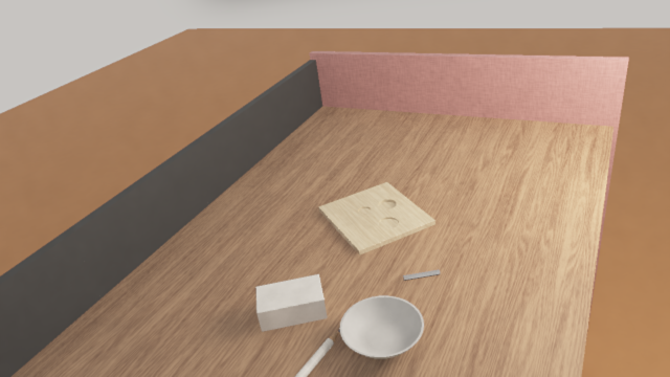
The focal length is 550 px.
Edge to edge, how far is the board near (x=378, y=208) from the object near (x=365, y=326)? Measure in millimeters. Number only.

154

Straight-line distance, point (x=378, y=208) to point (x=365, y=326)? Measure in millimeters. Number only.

326

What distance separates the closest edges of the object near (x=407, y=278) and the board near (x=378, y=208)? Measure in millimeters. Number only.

102

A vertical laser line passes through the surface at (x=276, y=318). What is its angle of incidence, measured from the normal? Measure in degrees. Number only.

90

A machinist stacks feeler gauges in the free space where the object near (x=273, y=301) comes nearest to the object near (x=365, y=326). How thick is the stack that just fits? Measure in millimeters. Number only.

40

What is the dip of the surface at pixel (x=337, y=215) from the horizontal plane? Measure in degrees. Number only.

0

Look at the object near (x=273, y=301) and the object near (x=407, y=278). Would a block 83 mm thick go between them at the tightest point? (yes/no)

yes

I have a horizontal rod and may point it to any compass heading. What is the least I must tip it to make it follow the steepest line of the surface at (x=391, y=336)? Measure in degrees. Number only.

0

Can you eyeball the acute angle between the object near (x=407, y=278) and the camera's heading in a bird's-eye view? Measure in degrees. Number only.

88

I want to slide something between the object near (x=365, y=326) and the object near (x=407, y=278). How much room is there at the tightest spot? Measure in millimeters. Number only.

77

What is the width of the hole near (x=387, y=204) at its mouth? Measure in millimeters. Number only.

39

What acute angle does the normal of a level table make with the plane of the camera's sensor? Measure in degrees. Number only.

30

